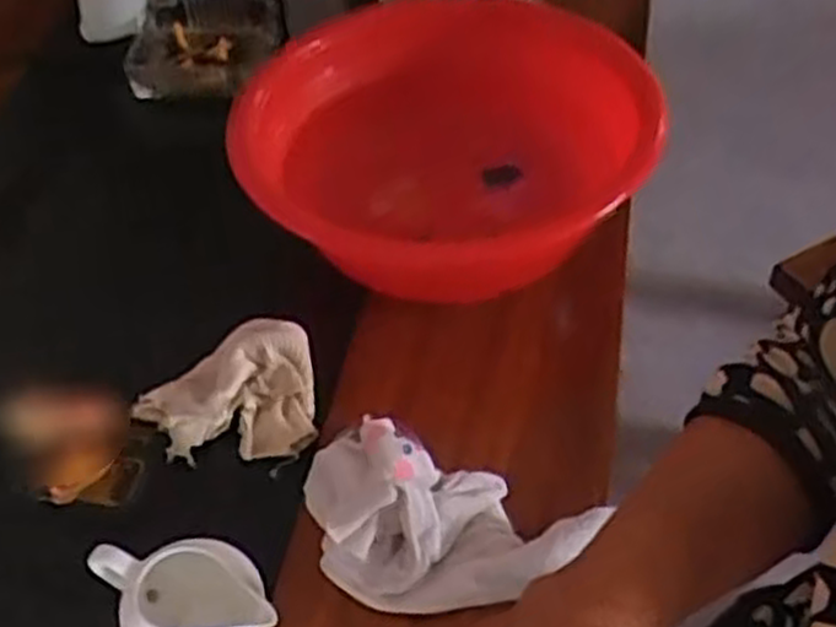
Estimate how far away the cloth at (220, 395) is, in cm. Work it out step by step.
Opposite edges: (131, 408), (315, 408)
Actual span ≈ 12.4 cm
Span in the image = 315 - 131 = 184 px
Focal length ≈ 980 px
Depth = focal length × actual span / span in the image = 980 × 12.4 / 184 = 66.0 cm
